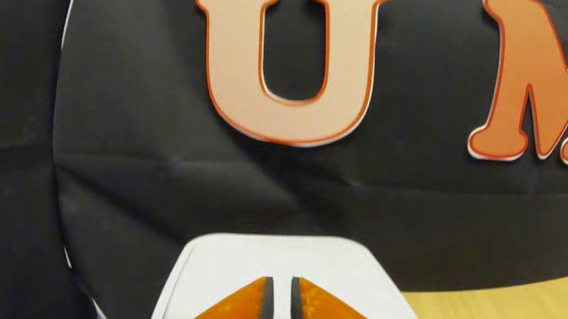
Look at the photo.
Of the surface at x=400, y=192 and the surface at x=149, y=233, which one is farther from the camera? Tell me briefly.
The surface at x=149, y=233 lies farther out.
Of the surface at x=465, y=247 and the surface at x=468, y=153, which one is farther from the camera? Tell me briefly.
The surface at x=465, y=247 lies farther out.
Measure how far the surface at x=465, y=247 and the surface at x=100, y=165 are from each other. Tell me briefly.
Estimated: 751 millimeters.
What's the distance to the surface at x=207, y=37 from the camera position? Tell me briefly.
Around 498 millimeters.
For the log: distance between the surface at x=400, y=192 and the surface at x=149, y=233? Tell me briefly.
Estimated: 509 millimeters.
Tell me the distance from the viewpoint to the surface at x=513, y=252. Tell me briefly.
Somewhere near 485 millimeters.
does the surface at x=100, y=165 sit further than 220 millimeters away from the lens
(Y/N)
Y
